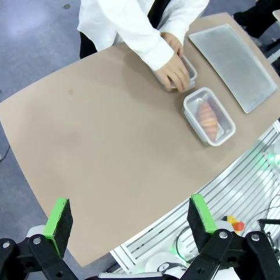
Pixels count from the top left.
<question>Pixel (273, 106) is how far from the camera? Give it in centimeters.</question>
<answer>84.1</answer>
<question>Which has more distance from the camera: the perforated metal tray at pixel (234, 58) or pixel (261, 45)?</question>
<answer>pixel (261, 45)</answer>
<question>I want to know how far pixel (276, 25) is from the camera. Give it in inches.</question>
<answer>97.1</answer>
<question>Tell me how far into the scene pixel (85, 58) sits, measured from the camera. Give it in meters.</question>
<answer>0.703</answer>
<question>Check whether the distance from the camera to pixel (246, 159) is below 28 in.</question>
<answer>No.</answer>
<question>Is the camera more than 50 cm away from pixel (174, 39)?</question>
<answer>Yes.</answer>
